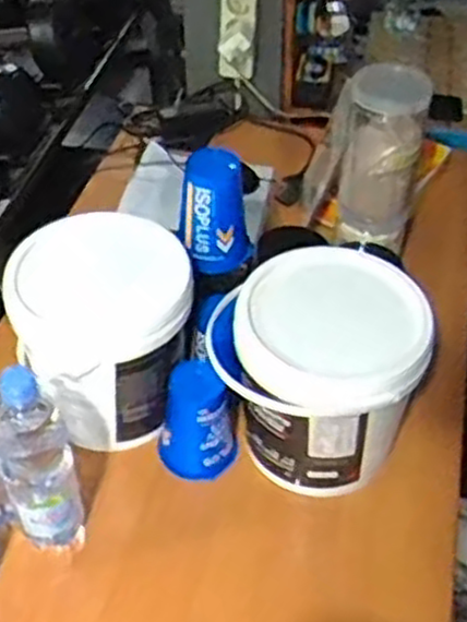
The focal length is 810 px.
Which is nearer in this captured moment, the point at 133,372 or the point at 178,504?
the point at 133,372

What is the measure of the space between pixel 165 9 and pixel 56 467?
2.138 m

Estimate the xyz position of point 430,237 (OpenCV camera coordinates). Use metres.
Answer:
(0.374, -0.140, 1.552)

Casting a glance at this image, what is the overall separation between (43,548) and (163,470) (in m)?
0.164

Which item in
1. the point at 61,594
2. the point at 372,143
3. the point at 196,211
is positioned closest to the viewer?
the point at 61,594

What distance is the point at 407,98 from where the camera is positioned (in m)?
0.976

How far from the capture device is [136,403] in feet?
2.854

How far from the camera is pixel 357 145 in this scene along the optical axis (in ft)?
3.466

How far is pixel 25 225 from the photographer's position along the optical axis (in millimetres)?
1514

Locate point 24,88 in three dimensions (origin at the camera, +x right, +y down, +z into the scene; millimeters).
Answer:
(-338, -359, 1297)

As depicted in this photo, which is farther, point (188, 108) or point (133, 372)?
point (188, 108)

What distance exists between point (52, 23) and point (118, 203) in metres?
0.344

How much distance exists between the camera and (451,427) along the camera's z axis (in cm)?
103.3

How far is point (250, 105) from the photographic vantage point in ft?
5.041

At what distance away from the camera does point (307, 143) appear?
146.7cm

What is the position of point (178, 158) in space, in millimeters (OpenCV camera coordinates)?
(-97, -266, 1413)

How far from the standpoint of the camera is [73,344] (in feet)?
2.647

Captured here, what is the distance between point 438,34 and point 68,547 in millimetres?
1629

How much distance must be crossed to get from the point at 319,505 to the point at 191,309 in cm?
26.3

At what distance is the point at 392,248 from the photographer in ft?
3.553

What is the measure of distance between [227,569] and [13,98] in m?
0.797

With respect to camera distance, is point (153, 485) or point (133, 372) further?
point (153, 485)

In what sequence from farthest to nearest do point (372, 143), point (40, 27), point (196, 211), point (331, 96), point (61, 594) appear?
1. point (331, 96)
2. point (40, 27)
3. point (372, 143)
4. point (196, 211)
5. point (61, 594)
